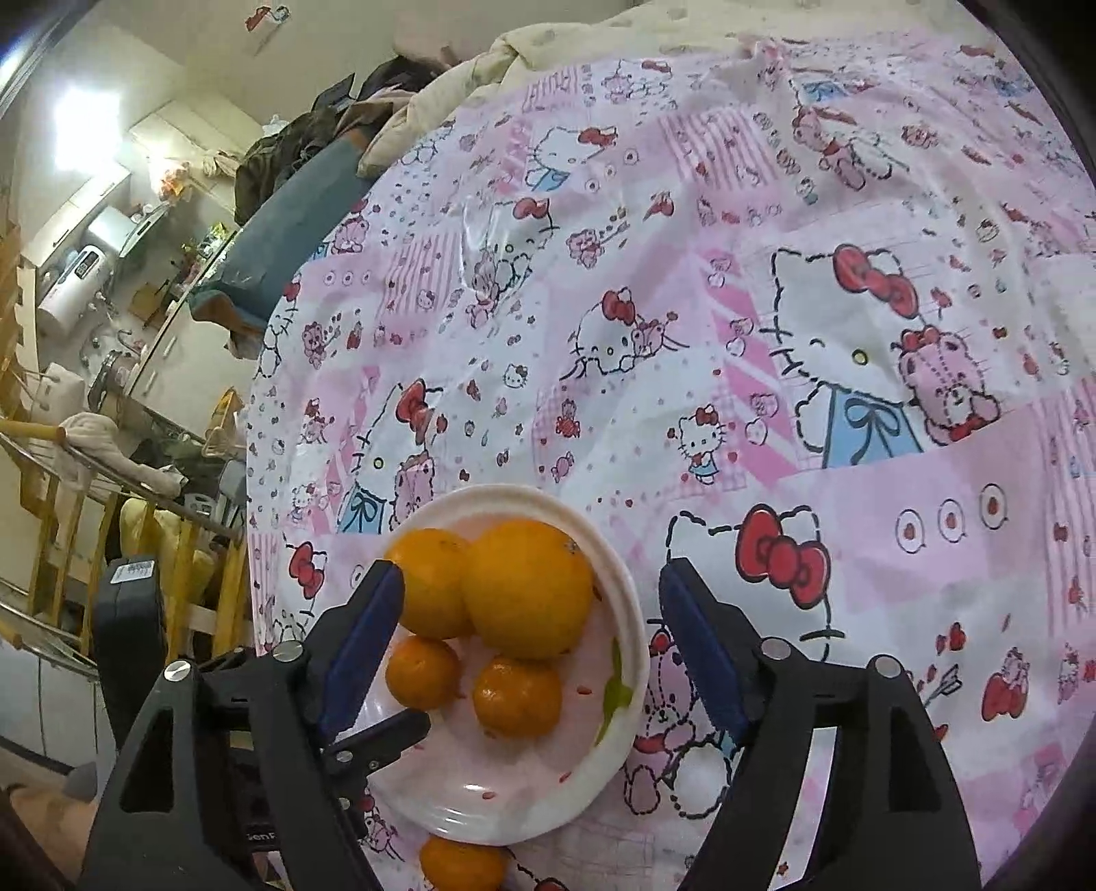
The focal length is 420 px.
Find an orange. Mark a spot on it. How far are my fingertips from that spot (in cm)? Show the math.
Where the fingertips would meet: at (534, 573), depth ≈ 12.9 cm
Orange: at (527, 576), depth ≈ 16.5 cm
Forward = object depth - fingertip depth = 16.5 - 12.9 = 3.6 cm
Right of the fingertips ≈ -0.3 cm
Down from the fingertips ≈ 1.2 cm
Distance = sqrt(forward^2 + right^2 + down^2) = sqrt(3.6^2 + (-0.3)^2 + 1.2^2) = 3.8 cm
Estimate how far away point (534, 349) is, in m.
0.263
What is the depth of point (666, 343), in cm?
22.3
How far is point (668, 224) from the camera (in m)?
0.235
